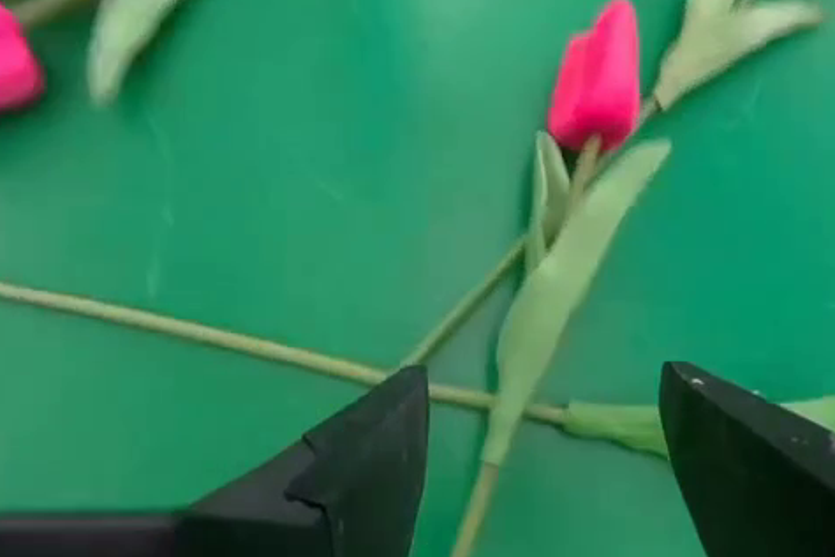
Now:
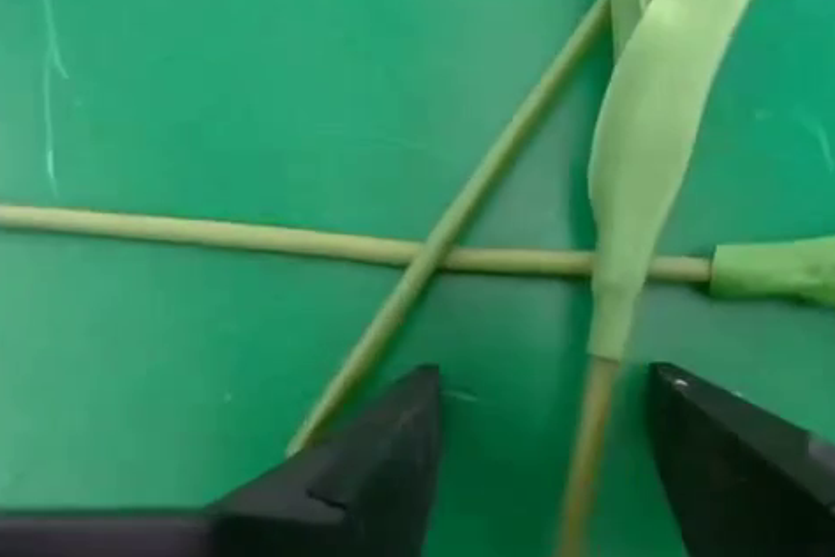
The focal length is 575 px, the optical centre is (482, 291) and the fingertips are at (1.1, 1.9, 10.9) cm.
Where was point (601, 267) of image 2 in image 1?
[497, 407]
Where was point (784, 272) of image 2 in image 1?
[609, 424]
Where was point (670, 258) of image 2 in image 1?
[540, 405]
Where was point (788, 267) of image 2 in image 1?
[611, 421]
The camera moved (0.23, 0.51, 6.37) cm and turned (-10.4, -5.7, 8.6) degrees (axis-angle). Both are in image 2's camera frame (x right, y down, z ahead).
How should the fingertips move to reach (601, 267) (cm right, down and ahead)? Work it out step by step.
Match in image 1: (497, 407)
Lens distortion: small
With the camera's turn undone = (497, 407) rotated by (10.4, 5.7, -8.6) degrees = (563, 294)
Disparity in x = 563 - 601 = -38 px
Pixels from centre = 563 - 482 = 81 px
Depth = (focal length * move right - pixels from centre * move ahead) / disparity = (575 * 0.23 - 81 * 6.37) / (-38) = (132.25 - 515.97) / (-38) = -383.72 / (-38) = 10.1 cm
Right of the camera = (x - centre x) * depth / focal length = (601 - 482) * 10.1 / 575 = 2.1 cm
Down from the camera = (y - centre y) * depth / focal length = (267 - 291) * 10.1 / 575 = -0.4 cm
From the fingertips = (right, down, depth) - fingertips = (2.1, -0.4, 10.1) - (1.1, 1.9, 10.9) = (1.0, -2.3, -0.8) cm
If I closed now, would that point be between the fingertips? no
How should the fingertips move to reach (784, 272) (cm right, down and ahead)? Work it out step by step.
Match in image 1: (609, 424)
Lens distortion: small
With the camera's turn undone = (609, 424) rotated by (10.4, 5.7, -8.6) degrees = (678, 295)
Disparity in x = 678 - 784 = -106 px
Pixels from centre = 678 - 482 = 196 px
Depth = (focal length * move right - pixels from centre * move ahead) / disparity = (575 * 0.23 - 196 * 6.37) / (-106) = (132.25 - 1248.52) / (-106) = -1116.27 / (-106) = 10.5 cm
Right of the camera = (x - centre x) * depth / focal length = (784 - 482) * 10.5 / 575 = 5.5 cm
Down from the camera = (y - centre y) * depth / focal length = (272 - 291) * 10.5 / 575 = -0.3 cm
From the fingertips = (right, down, depth) - fingertips = (5.5, -0.3, 10.5) - (1.1, 1.9, 10.9) = (4.4, -2.2, -0.4) cm
If I closed now, would that point be between the fingertips? no
